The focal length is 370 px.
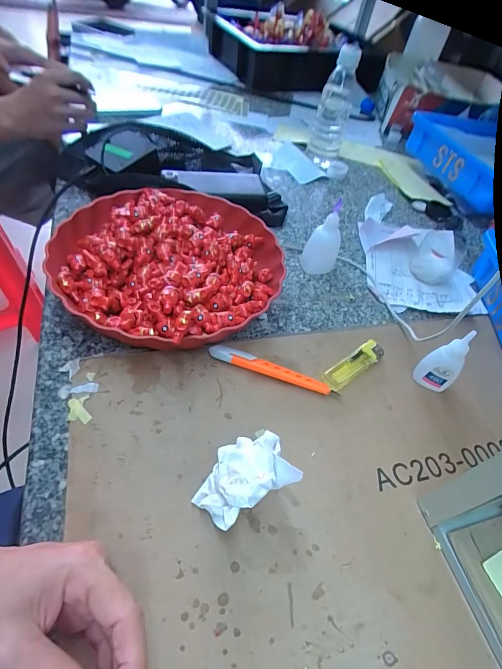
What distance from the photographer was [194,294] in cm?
35.5

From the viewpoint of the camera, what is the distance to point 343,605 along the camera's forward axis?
0.253 m

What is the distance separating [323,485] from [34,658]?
0.692 ft

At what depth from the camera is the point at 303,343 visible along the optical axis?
0.397 meters

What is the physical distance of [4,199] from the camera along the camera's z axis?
3.245ft

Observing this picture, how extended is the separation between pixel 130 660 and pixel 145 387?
197mm

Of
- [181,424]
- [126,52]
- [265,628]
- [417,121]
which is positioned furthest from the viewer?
[126,52]

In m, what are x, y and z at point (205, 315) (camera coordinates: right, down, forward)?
(-0.043, -0.018, 0.352)

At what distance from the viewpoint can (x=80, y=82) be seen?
577 mm

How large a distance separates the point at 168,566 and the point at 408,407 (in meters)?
0.257

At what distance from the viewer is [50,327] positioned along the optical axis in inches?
14.63

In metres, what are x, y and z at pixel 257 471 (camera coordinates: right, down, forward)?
(0.004, 0.100, 0.268)

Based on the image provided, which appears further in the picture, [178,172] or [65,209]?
[178,172]

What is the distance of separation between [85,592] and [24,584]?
0.031 metres

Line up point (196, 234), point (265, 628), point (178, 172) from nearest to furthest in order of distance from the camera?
1. point (265, 628)
2. point (196, 234)
3. point (178, 172)

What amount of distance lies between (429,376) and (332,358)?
0.097 meters

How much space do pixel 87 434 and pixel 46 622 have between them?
13.7 cm

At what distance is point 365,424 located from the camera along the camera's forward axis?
1.138 feet

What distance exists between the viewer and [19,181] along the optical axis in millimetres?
914

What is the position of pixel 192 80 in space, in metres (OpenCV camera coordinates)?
(-0.149, -0.646, 0.933)

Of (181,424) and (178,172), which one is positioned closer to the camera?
(181,424)

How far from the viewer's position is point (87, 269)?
38.7cm
